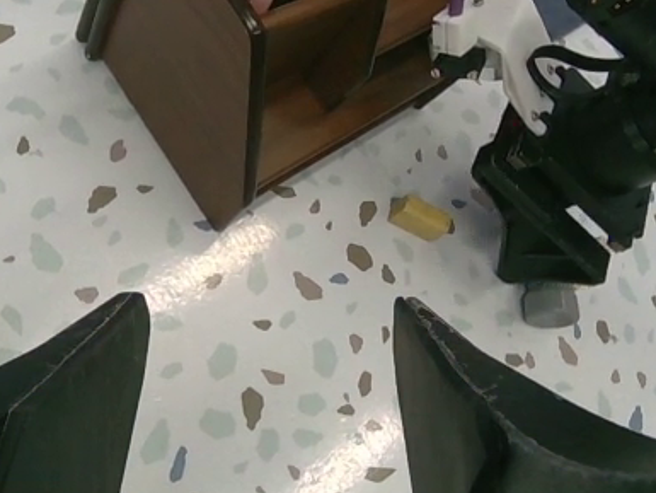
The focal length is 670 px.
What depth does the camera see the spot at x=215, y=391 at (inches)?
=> 13.4
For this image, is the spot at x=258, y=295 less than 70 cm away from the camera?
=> yes
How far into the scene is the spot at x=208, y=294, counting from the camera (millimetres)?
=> 355
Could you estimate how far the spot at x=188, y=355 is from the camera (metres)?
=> 0.341
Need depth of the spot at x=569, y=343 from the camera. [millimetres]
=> 454
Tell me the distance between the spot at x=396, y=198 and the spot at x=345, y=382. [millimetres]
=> 124
